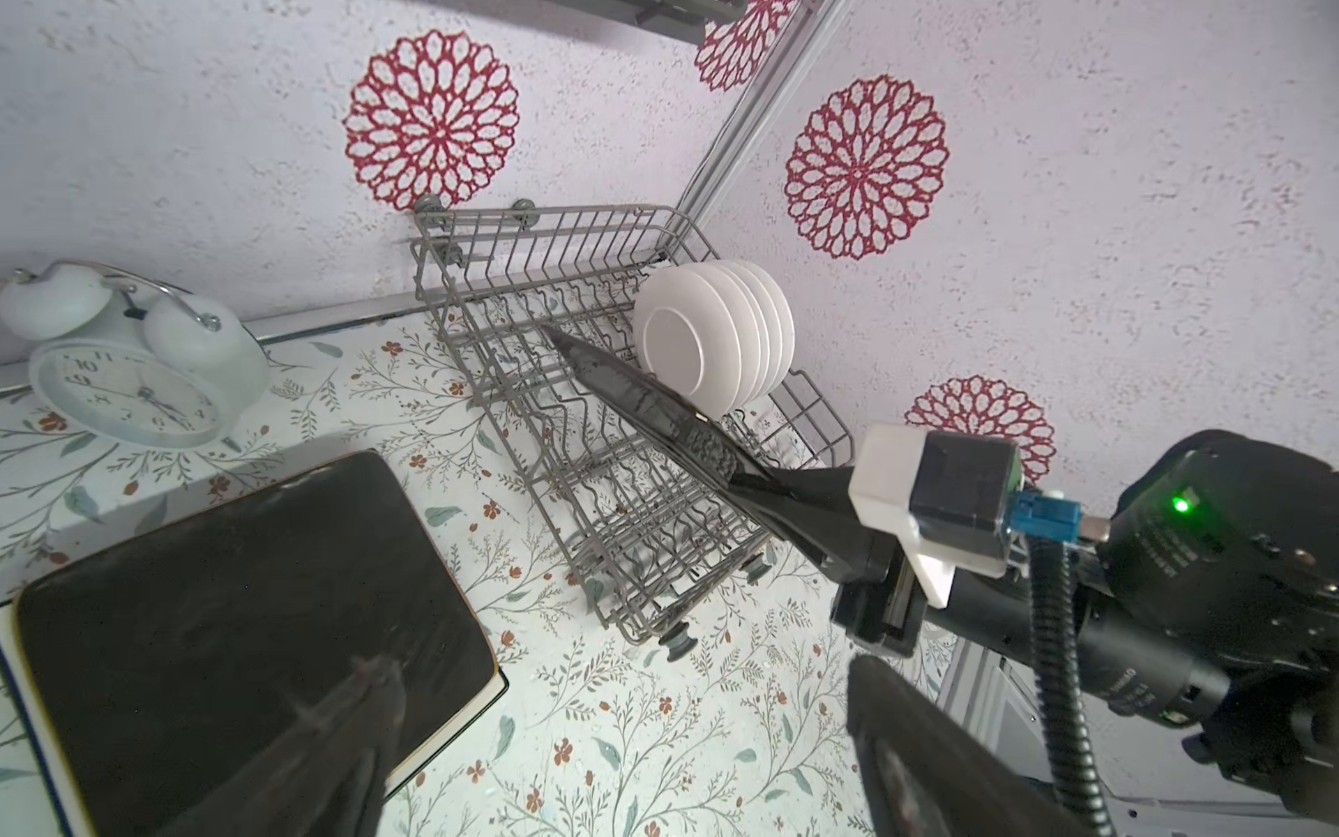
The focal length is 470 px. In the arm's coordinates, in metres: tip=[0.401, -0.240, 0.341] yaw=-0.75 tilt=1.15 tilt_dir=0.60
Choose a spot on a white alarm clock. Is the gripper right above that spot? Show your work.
White alarm clock: pixel (146, 364)
Spot straight below the gripper: (418, 756)
Error right in the image ≈ -0.225 m
Error up in the image ≈ 0.192 m
Image right, in the arm's axes = (cos(yaw), sin(yaw)) = (cos(-0.75), sin(-0.75)) = (0.732, -0.682)
Image up, in the arm's axes = (-sin(yaw), cos(yaw)) = (0.682, 0.732)
Move = error right × image right + error up × image up = -0.225 × (0.732, -0.682) + 0.192 × (0.682, 0.732) = (-0.034, 0.294) m
Target = tip + move = (0.401, -0.240) + (-0.034, 0.294) = (0.367, 0.054) m
Length of the move = √((-0.034)² + 0.294²) = 0.296 m
Lined up (within 0.02 m)? 0.296 ≥ 0.02, so no
